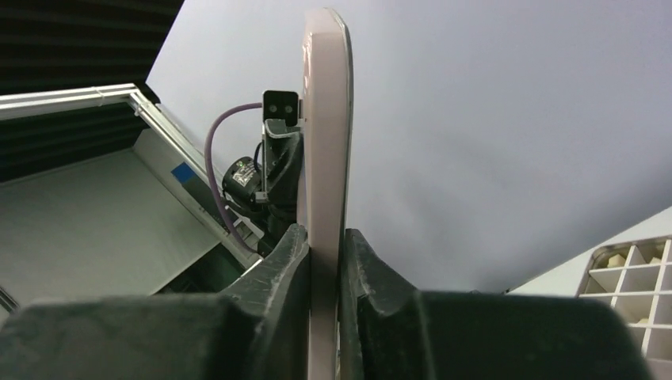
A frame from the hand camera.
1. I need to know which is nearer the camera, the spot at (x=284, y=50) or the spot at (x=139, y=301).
The spot at (x=139, y=301).
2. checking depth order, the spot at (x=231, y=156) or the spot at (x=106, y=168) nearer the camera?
The spot at (x=231, y=156).
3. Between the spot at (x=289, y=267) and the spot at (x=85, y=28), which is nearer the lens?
The spot at (x=289, y=267).
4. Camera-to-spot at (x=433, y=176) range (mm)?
695mm.
